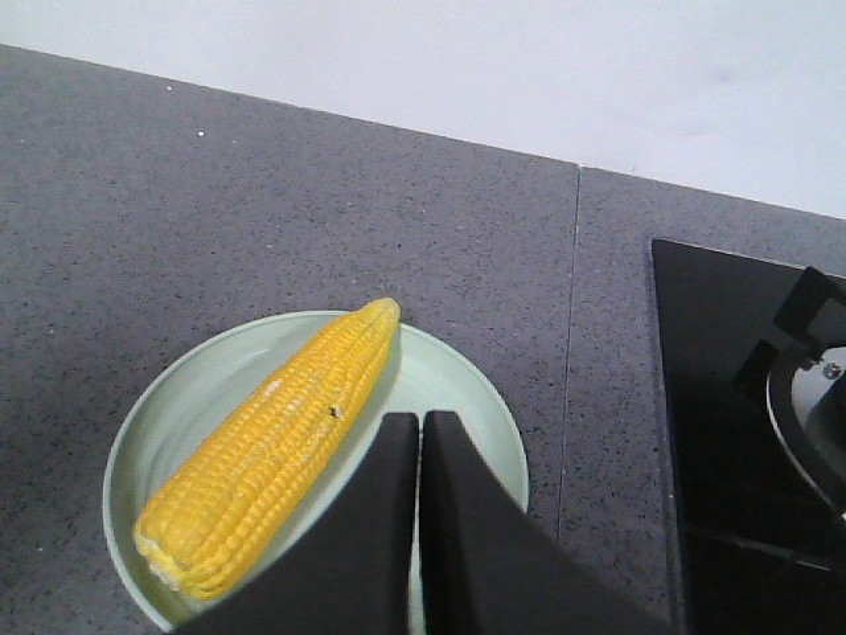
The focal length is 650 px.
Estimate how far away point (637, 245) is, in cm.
52.1
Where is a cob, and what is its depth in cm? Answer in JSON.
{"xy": [209, 521], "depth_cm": 26.2}
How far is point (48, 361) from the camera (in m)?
0.368
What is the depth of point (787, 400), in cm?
40.0
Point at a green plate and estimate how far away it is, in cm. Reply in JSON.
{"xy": [427, 376], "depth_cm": 37.6}
